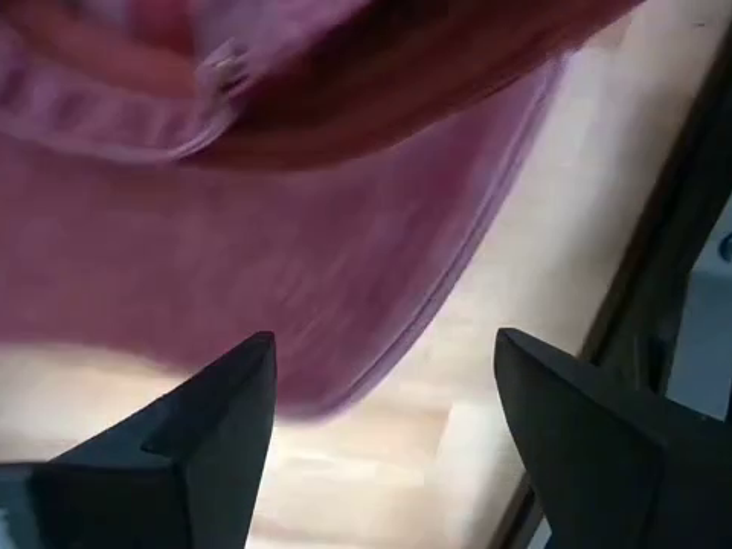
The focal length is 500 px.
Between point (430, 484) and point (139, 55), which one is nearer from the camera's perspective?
point (139, 55)

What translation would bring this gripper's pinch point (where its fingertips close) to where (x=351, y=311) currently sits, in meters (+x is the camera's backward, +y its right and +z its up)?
(-0.054, -0.012, 0.006)

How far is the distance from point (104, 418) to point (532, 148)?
17.4 centimetres

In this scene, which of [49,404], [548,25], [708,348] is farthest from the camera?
[49,404]

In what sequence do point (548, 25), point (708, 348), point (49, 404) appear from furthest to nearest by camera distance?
point (49, 404) > point (708, 348) > point (548, 25)

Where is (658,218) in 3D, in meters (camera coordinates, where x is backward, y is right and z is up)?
(-0.150, 0.087, 0.017)

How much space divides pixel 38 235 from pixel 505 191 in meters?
0.14

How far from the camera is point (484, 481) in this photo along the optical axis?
0.659 feet

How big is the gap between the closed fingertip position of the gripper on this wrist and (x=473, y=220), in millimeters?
57

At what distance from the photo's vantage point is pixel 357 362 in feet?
0.56

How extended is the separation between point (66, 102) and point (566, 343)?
16.9cm

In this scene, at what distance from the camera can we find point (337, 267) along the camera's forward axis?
0.516 ft

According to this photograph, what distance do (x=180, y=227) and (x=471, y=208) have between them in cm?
8.7

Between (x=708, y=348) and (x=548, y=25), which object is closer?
(x=548, y=25)

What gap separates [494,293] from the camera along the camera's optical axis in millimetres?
163

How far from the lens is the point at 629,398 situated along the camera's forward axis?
7.4 cm

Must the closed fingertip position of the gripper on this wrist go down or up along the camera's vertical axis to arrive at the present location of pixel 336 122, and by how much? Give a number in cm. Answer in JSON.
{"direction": "up", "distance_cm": 5.9}

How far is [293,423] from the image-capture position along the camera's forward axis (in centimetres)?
18.4

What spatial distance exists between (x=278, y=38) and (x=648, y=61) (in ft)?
0.32

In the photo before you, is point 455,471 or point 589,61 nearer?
point 589,61

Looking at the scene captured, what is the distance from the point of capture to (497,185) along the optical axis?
14.4 cm

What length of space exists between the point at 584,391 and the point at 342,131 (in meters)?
0.09

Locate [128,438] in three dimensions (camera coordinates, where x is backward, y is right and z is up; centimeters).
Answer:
(-6.1, -3.0, -2.1)

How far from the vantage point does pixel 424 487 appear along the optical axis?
0.660 feet

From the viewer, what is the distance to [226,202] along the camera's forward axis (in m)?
0.15

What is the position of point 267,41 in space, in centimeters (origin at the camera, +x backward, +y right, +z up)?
(-12.2, -2.5, 5.8)

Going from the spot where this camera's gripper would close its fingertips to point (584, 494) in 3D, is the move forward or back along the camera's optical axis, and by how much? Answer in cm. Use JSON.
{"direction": "back", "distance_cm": 3.3}
